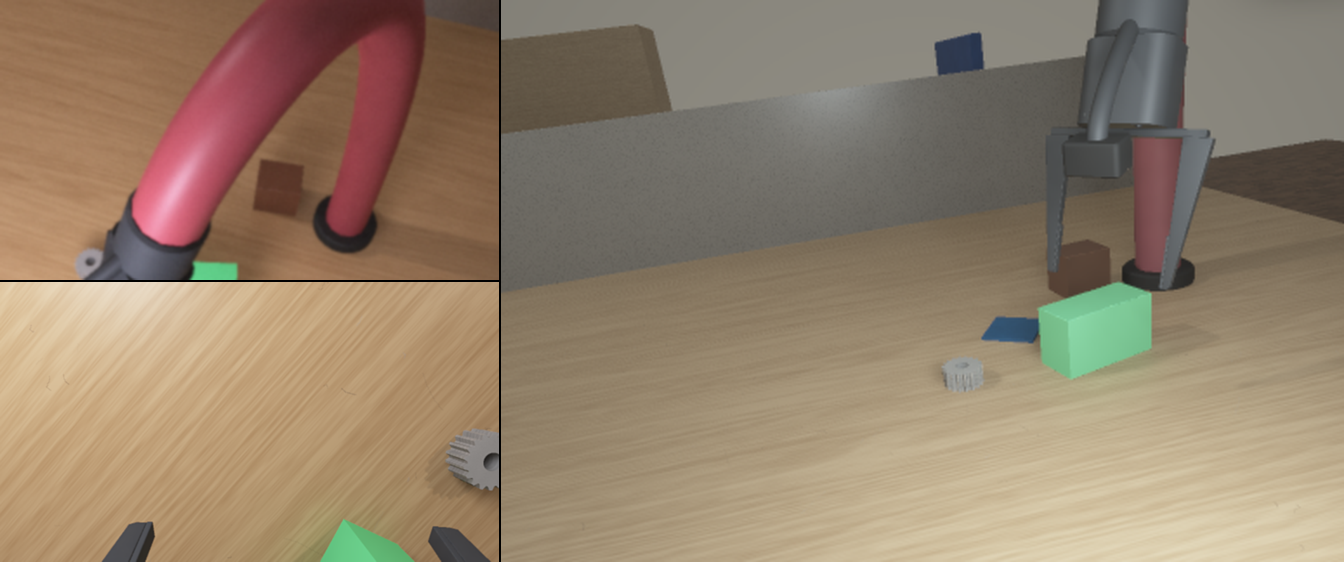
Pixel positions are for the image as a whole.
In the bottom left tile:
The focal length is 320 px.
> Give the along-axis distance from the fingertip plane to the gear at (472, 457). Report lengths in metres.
~0.112 metres
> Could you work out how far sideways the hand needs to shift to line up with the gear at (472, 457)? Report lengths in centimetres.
right 13.6 centimetres
